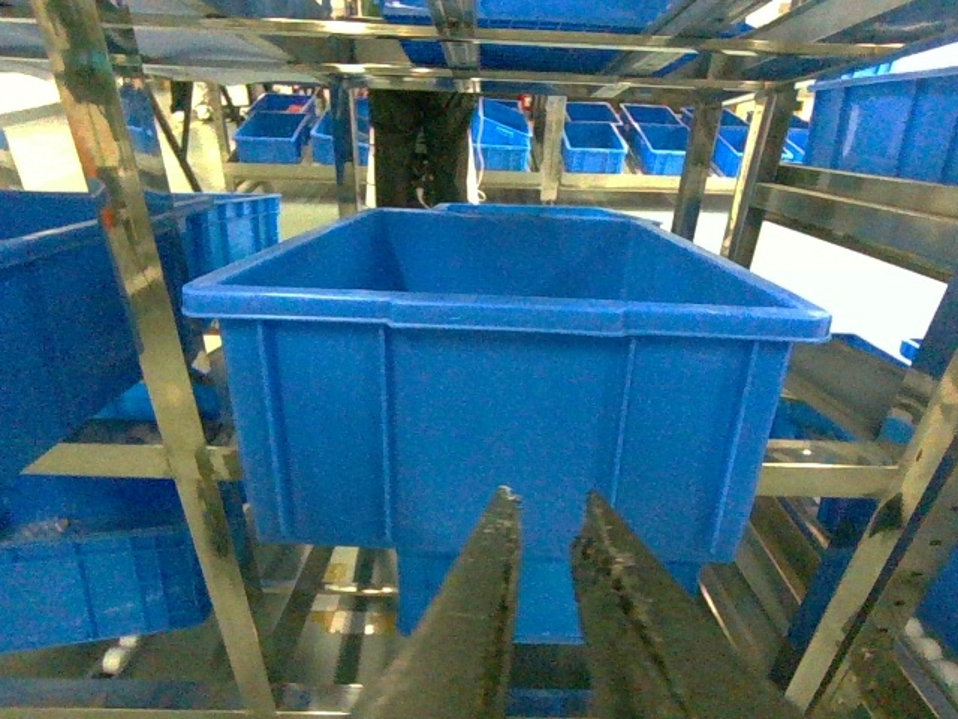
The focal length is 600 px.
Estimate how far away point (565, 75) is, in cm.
86.1
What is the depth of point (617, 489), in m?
0.35
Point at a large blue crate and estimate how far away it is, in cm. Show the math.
Pixel: (497, 343)
Edges: (230, 383), (776, 395)
Apparent size = √((776 − 230)² + (395 − 383)²) = 546 px
Actual size ≈ 30.4 cm
Distance = focal length × actual size ÷ apparent size = 600 × 30.4 ÷ 546 = 33.4 cm
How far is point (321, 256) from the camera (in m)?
0.52
